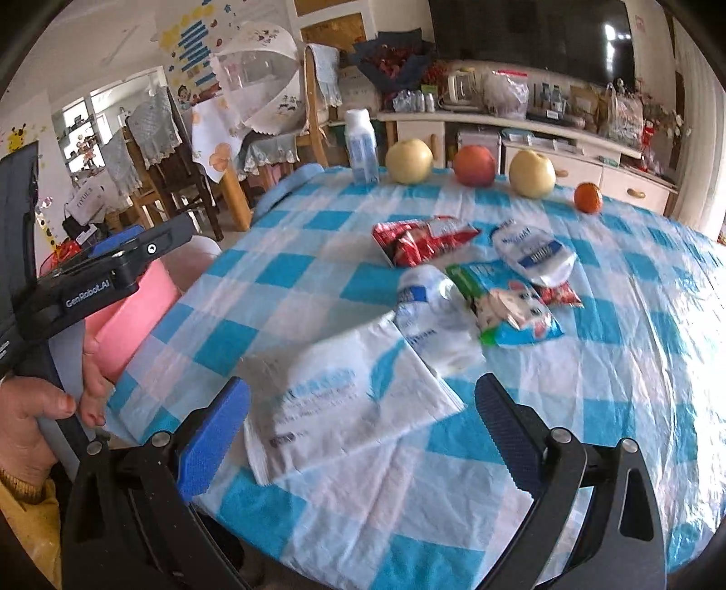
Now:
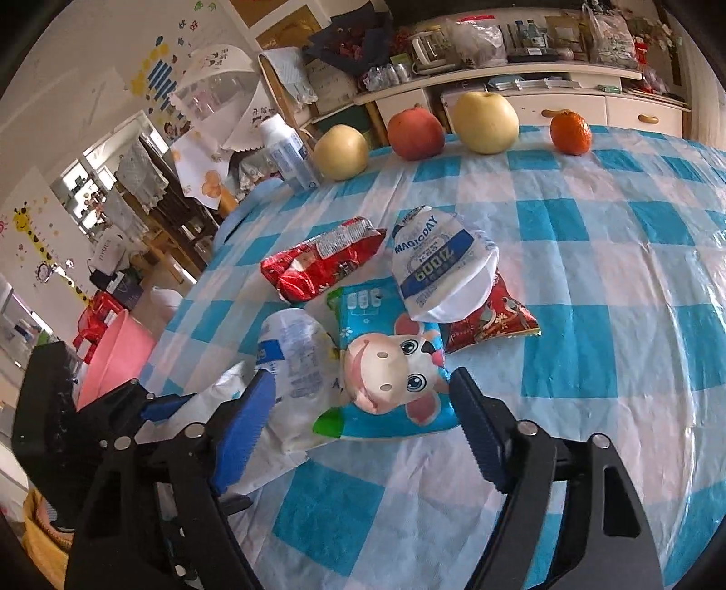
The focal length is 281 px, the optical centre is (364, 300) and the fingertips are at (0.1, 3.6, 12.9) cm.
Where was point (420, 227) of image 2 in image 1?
[516, 232]
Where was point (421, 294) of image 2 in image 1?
[536, 268]
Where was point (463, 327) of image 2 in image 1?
[548, 294]
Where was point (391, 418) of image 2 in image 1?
[526, 331]
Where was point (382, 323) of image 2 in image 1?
[501, 284]
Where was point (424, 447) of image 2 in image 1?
[535, 361]
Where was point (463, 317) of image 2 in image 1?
[556, 285]
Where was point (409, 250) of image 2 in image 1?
[517, 244]
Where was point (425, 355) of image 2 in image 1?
[535, 300]
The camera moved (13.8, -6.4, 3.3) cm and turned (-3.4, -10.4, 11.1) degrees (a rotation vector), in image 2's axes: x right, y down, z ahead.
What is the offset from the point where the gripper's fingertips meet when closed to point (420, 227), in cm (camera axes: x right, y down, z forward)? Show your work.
Same point in image 1: (516, 232)
Lens distortion: too large to triangulate
Depth ≈ 17.1 cm
Right of the camera ≈ 3.5 cm
Down from the camera ≈ -4.7 cm
Offset = (right, down, depth) - fingertips = (3.5, -4.7, 17.1) - (0.1, 3.6, 12.9) = (3.4, -8.3, 4.2) cm
Would the fingertips close on that exact spot? no
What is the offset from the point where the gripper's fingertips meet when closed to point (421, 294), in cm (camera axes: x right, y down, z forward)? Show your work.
Same point in image 1: (536, 268)
Lens distortion: too large to triangulate
Depth ≈ 13.7 cm
Right of the camera = (x - centre x) · depth / focal length = (421 - 364) · 13.7 / 281 = 2.8 cm
Down from the camera = (y - centre y) · depth / focal length = (294 - 300) · 13.7 / 281 = -0.3 cm
Offset = (right, down, depth) - fingertips = (2.8, -0.3, 13.7) - (0.1, 3.6, 12.9) = (2.7, -3.9, 0.8) cm
Would the fingertips close on that exact spot? no
